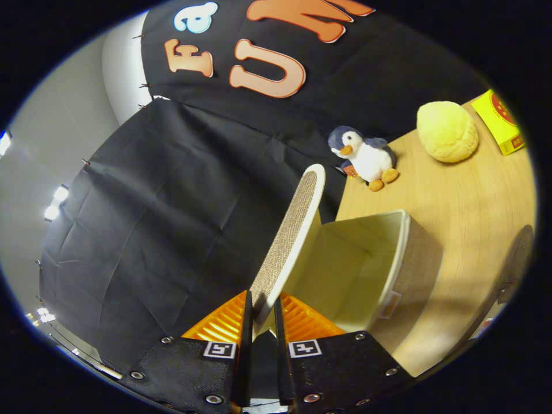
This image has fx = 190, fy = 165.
Operator: For this image, determine the depth of the spot at 163,204. (Unit: centimetres) No need to be exact. Leave out the unit.
Robot: 74
Operator: For this image, determine the depth of the spot at 238,91. (Unit: centimetres) No need to be exact. Leave out the unit.
Robot: 72
Operator: For this image, determine the depth of the spot at 376,330. (Unit: centimetres) No need to be exact. Leave out the unit.
Robot: 13
Operator: For this image, determine the depth of the spot at 200,205. (Unit: centimetres) No need to be exact. Leave out the unit.
Robot: 79
Operator: For this image, determine the depth of the spot at 218,271. (Unit: centimetres) No need to be exact. Leave out the unit.
Robot: 71
